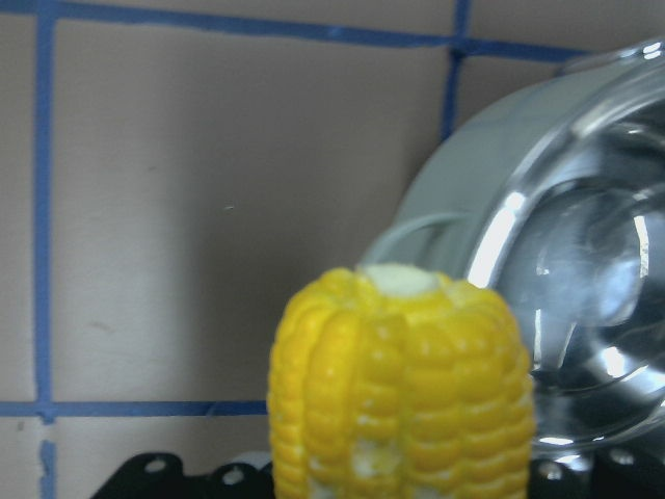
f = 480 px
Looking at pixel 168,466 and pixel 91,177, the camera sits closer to pixel 168,466.
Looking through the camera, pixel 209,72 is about 28.6 cm away.
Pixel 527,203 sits 20.3 cm from the camera.
